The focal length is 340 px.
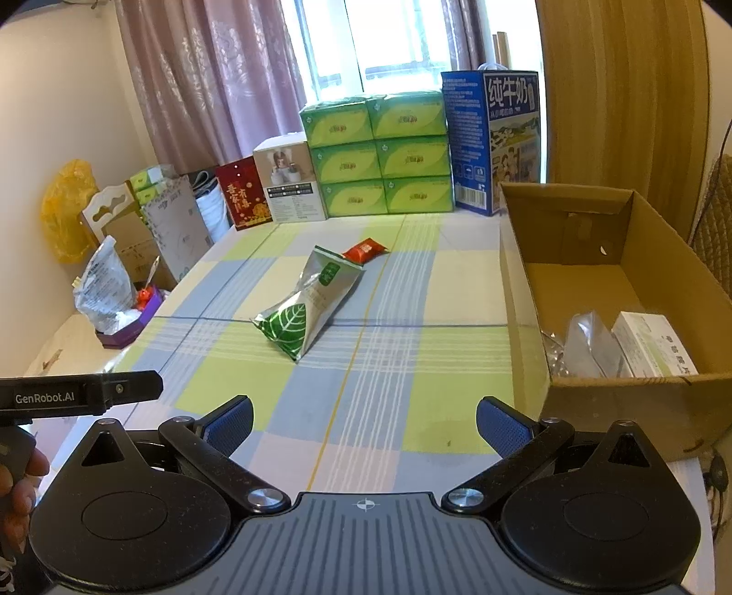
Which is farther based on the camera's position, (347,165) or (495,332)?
(347,165)

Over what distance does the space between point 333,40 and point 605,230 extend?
161.2 cm

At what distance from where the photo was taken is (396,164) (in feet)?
1.979

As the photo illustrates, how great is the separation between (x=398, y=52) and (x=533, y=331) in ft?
5.625

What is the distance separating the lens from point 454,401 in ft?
1.098

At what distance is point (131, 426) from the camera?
1.209 feet

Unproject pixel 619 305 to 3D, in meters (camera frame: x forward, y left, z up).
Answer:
(0.375, -0.349, 0.015)

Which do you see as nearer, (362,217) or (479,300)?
(479,300)

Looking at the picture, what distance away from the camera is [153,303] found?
1.067m

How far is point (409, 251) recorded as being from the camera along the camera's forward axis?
1.856 feet

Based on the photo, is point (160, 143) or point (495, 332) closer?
point (495, 332)

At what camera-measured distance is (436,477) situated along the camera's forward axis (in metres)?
0.274

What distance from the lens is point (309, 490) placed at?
0.284 meters

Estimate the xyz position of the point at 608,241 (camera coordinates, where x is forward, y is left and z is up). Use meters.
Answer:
(0.412, -0.366, 0.113)

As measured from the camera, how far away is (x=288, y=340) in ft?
1.404

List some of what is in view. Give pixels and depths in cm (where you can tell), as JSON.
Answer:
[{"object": "small red packet", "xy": [365, 250], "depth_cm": 55.7}, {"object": "white carton", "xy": [652, 343], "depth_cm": 24.2}, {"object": "blue milk carton", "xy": [497, 137], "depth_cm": 52.4}, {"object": "open cardboard box", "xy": [540, 293]}]

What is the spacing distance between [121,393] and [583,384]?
27.0 centimetres

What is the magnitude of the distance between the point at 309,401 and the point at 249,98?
5.334 feet
